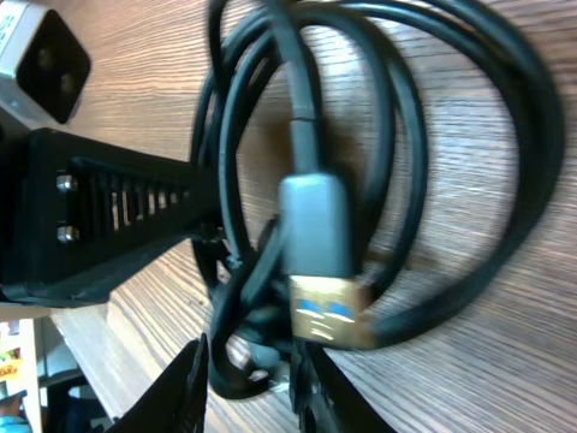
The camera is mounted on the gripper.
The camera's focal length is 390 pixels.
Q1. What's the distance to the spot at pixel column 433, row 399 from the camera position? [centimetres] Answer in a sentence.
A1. The depth is 16.1 cm.

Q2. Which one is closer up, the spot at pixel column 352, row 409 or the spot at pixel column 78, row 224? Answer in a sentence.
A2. The spot at pixel column 352, row 409 is closer to the camera.

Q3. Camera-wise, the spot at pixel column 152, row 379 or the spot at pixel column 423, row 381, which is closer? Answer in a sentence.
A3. The spot at pixel column 423, row 381 is in front.

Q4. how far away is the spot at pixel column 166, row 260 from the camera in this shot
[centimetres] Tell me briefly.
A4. About 32.3 cm.

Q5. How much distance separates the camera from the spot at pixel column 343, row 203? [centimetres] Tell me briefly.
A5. 8.6 cm or so.

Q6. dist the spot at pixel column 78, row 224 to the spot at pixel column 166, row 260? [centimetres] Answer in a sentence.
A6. The distance is about 18.6 cm.

